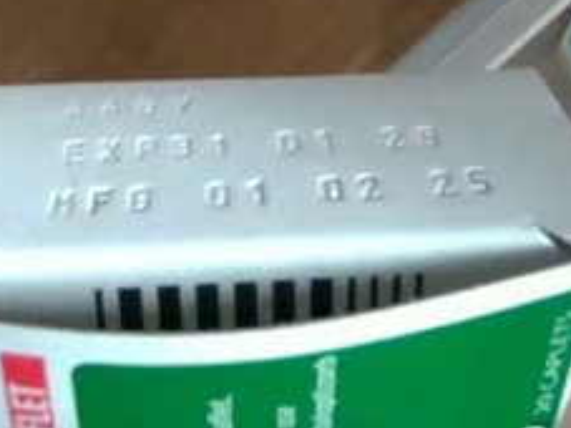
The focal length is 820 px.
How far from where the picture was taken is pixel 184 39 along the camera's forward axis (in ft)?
0.800

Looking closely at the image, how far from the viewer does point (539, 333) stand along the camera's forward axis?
0.056 m

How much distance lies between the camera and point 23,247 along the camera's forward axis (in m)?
0.052

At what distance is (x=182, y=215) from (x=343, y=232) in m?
0.011

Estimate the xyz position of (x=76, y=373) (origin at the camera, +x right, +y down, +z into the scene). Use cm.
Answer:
(-1.3, 1.0, 5.2)

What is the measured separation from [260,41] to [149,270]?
0.200m

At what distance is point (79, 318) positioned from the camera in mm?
54

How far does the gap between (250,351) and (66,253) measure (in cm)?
1.3

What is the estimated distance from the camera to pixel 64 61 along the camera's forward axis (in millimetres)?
245

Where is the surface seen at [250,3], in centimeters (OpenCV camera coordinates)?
(-1.1, -6.3, 24.1)

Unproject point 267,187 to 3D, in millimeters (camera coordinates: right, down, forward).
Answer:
(-1, -2, 57)

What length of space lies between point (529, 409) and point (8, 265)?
0.038m

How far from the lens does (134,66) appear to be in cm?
24.6

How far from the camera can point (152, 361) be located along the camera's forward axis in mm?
52

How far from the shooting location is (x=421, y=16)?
242 millimetres

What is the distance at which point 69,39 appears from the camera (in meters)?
0.243

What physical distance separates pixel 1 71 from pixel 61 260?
21.2 centimetres
